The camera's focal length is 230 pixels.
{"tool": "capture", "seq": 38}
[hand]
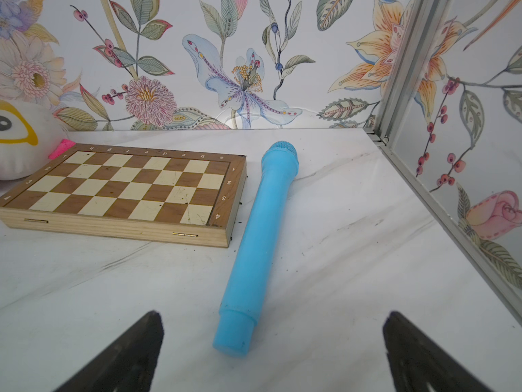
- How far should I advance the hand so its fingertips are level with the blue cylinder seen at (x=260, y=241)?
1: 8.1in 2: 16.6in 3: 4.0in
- 3
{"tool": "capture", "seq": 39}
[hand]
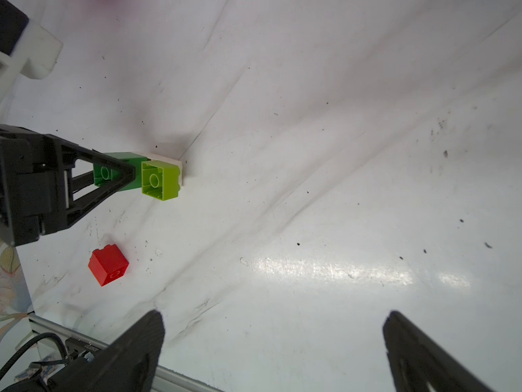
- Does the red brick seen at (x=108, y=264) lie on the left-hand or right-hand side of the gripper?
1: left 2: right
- 1
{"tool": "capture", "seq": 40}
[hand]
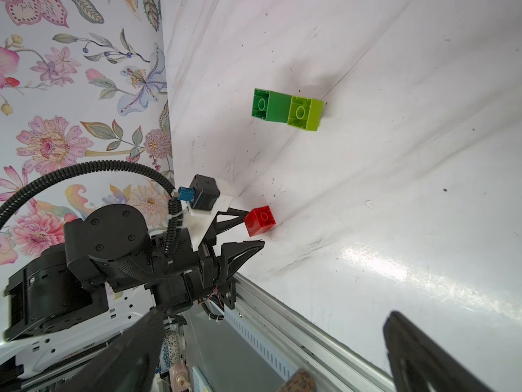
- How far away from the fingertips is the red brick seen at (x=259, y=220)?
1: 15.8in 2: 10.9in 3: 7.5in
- 2
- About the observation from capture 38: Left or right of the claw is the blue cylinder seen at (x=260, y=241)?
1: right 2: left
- 2
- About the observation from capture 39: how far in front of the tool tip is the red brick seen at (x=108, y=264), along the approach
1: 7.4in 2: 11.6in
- 1
